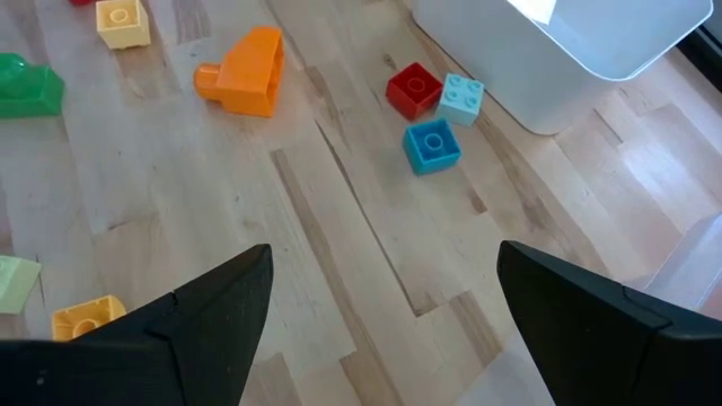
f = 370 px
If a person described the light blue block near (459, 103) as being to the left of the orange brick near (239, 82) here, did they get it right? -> No.
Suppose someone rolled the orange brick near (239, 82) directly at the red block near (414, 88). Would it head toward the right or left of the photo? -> Right.
